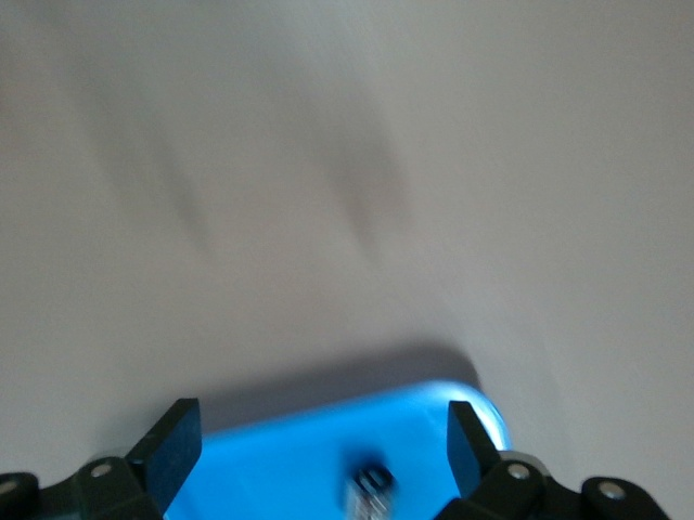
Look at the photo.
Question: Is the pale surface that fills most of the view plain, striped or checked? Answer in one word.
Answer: Plain

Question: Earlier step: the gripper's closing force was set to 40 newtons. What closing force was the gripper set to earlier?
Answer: The gripper's closing force was set to 40 newtons.

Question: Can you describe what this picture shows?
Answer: Two black gripper fingers reach in from the bottom edge over a shiny blue tray-like object with a small dark-topped item on it, resting on a plain pale grey surface.

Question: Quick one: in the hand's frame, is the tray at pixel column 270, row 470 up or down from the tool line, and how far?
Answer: Nudge it 8.7 centimeters down.

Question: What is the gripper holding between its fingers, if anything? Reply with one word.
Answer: Nothing

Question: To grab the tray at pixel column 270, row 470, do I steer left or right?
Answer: Going by the photo, left.

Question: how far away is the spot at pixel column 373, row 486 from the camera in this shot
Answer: The spot at pixel column 373, row 486 sits about 26.4 centimeters away.

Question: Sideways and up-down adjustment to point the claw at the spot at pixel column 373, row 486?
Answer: It needs 2.5 centimeters to the right and 8.7 centimeters down.

